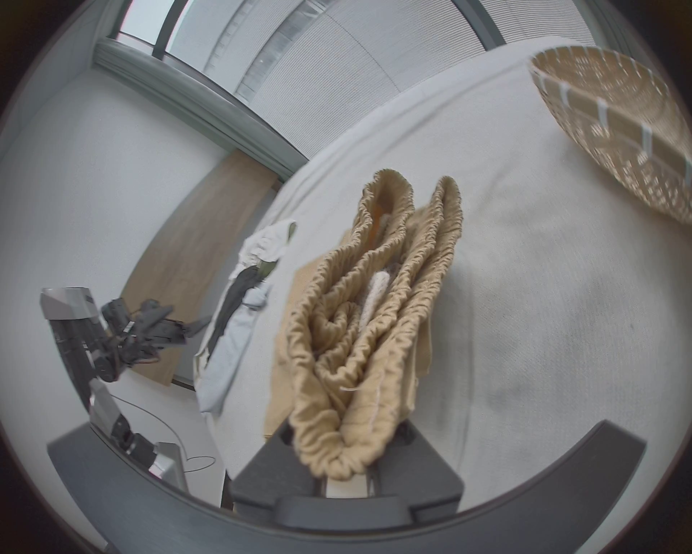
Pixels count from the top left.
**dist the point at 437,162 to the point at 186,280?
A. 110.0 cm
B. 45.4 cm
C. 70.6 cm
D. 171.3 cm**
A

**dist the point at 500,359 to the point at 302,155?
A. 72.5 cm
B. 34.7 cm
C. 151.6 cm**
C

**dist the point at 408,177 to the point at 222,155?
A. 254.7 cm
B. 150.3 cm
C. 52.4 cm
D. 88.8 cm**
B

